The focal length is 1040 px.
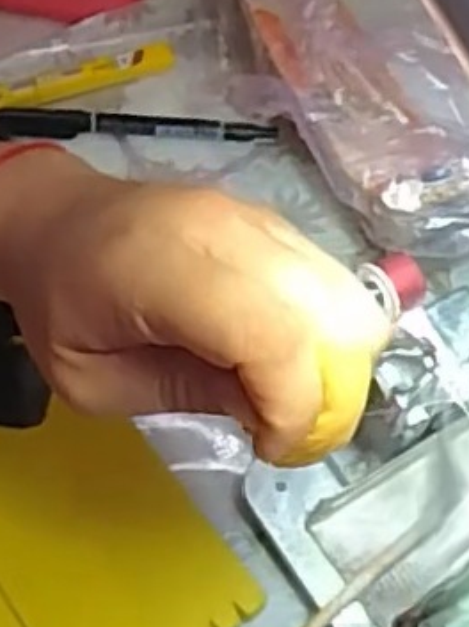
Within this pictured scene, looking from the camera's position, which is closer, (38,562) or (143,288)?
(143,288)

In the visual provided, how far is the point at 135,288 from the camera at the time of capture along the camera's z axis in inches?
9.68

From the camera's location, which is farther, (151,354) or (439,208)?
(439,208)

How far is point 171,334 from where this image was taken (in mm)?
245

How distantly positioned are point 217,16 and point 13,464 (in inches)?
10.39

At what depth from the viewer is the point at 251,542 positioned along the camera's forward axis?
0.424 meters

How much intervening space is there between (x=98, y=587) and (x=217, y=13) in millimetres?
302

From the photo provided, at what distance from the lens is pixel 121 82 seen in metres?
0.533

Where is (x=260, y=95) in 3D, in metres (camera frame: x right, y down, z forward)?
(0.011, -0.094, 0.448)

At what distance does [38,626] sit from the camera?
38.8 cm

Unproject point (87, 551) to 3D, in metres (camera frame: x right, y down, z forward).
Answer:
(-0.056, 0.091, 0.397)

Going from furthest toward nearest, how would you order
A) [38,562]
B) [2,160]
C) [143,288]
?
[38,562] → [2,160] → [143,288]

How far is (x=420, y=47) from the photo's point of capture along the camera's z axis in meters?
0.412

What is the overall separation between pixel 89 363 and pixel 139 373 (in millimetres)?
14

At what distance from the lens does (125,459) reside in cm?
40.5

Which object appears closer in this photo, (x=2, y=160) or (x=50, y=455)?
(x=2, y=160)

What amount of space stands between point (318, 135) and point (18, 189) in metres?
0.157

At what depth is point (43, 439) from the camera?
1.345ft

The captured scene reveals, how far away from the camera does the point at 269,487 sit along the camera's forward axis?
41.2cm

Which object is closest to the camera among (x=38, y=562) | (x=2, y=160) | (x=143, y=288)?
(x=143, y=288)

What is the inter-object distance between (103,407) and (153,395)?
0.016m

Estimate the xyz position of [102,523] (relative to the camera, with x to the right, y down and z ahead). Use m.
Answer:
(-0.051, 0.081, 0.400)

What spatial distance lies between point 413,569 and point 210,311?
0.197 metres
